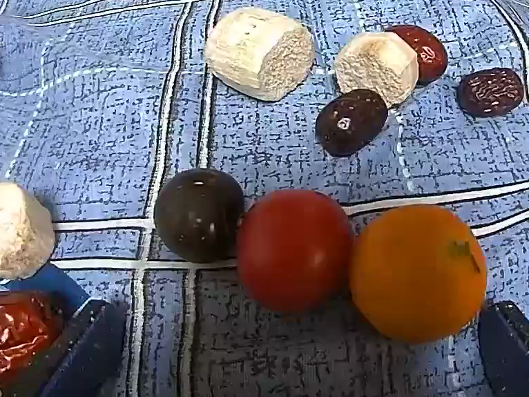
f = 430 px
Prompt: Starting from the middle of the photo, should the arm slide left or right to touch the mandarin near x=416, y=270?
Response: right

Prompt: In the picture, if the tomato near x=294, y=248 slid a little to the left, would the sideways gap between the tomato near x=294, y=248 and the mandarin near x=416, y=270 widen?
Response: yes

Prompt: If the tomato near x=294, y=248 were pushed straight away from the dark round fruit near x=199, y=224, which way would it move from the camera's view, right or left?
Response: right

